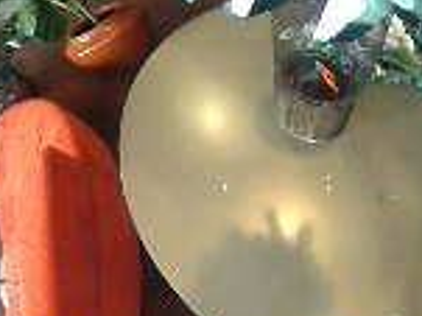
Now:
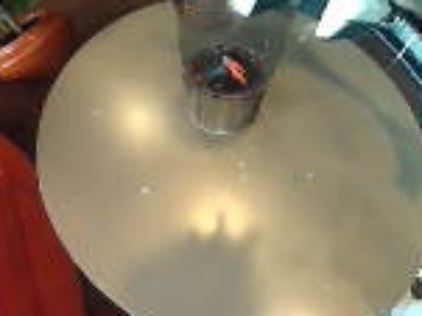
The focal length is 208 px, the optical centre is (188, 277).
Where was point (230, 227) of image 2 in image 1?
[305, 238]
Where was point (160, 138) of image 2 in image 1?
[245, 137]
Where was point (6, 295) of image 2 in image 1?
[71, 269]
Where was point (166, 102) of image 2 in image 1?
[253, 101]
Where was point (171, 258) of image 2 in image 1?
[243, 261]
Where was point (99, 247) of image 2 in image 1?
[172, 239]
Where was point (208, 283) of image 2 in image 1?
[275, 293]
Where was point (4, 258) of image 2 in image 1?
[74, 235]
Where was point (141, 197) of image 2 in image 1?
[220, 193]
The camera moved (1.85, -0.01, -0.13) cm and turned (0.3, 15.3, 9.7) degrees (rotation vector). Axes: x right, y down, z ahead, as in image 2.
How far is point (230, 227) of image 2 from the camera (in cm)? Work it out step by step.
In image 1: (305, 238)
Lens distortion: too large to triangulate
Depth ≈ 30.3 cm
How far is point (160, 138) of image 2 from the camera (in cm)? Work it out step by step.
In image 1: (245, 137)
Lens distortion: too large to triangulate
Depth ≈ 29.4 cm
